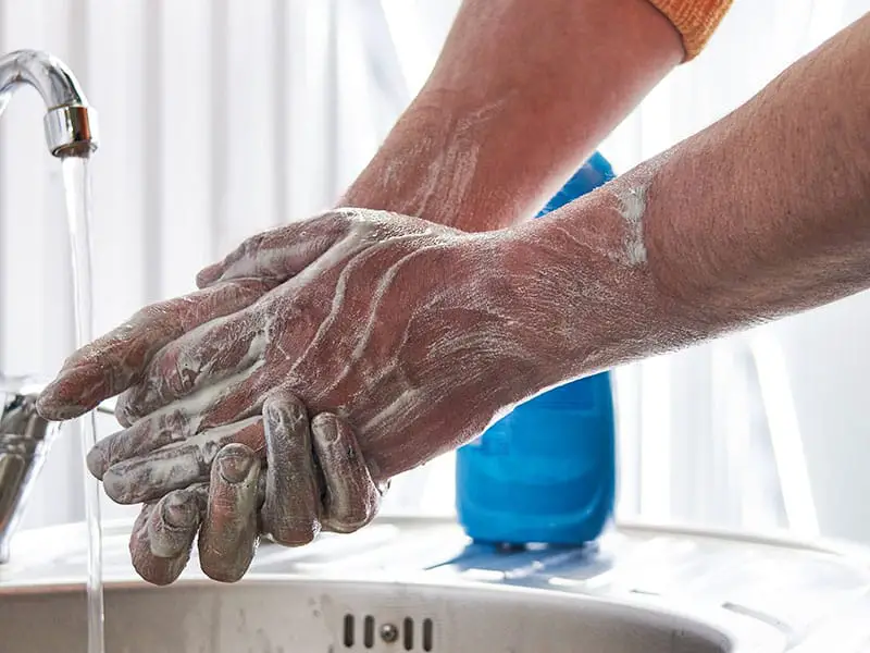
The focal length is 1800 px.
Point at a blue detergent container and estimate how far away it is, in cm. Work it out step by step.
Position in the image: (544, 450)
Edges: (524, 544), (606, 162)
Apparent size = √((606 - 524)² + (544 - 162)²) = 391 px
Actual size ≈ 19.0 cm
Depth = focal length × actual size / apparent size = 1800 × 19.0 / 391 = 87.5 cm
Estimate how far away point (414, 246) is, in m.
0.668
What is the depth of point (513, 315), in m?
0.644
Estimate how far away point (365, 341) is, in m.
0.657
